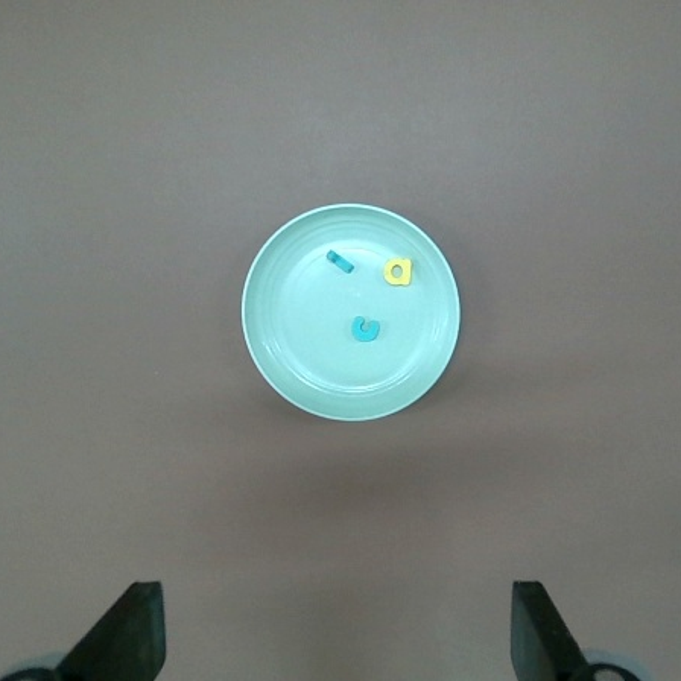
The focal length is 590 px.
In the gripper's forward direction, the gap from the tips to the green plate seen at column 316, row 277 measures 39.1 cm.
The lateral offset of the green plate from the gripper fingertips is 4.6 cm to the left.
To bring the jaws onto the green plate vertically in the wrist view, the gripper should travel 11.5 cm up.
